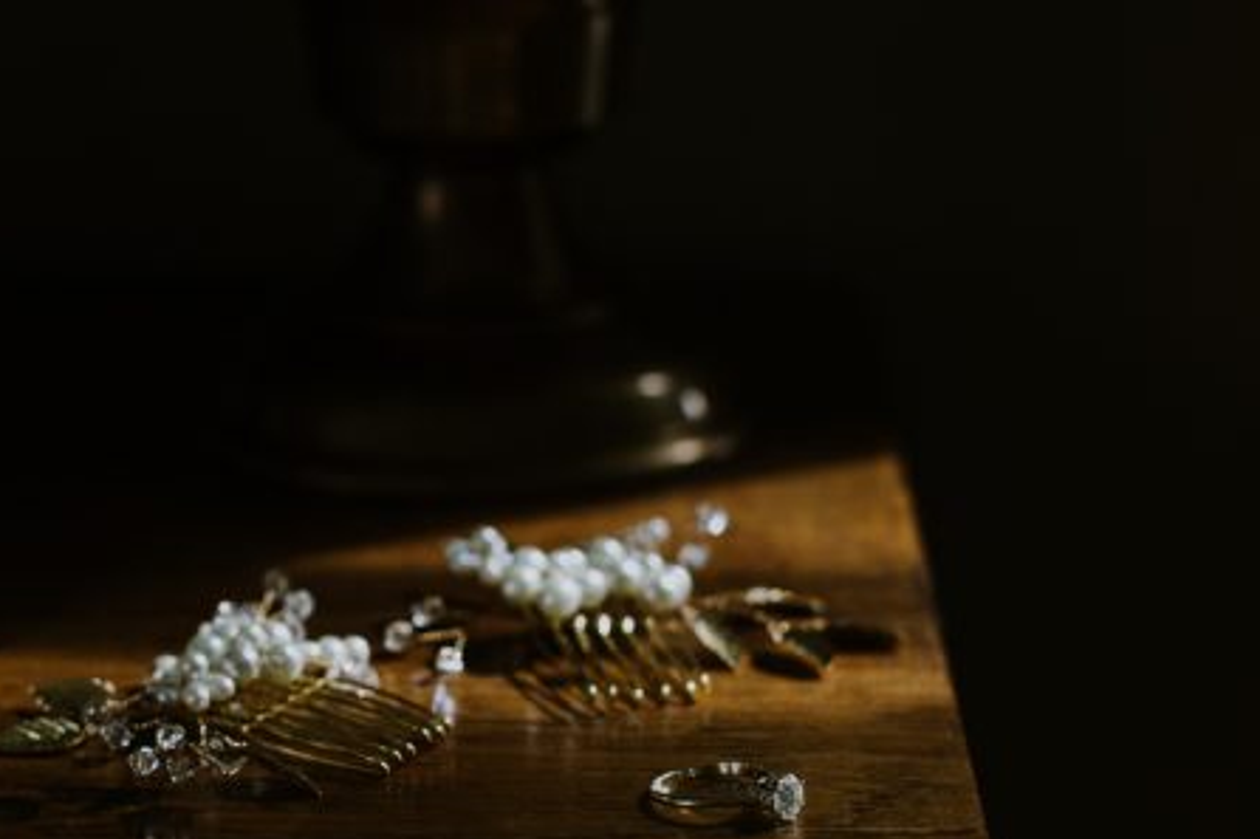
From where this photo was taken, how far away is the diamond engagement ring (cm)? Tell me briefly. 55.9 cm or so.
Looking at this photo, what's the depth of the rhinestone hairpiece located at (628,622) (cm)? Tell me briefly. The camera is 62.4 cm from the rhinestone hairpiece located at (628,622).
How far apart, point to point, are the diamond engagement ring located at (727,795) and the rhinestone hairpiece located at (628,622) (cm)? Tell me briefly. Approximately 7.1 cm.
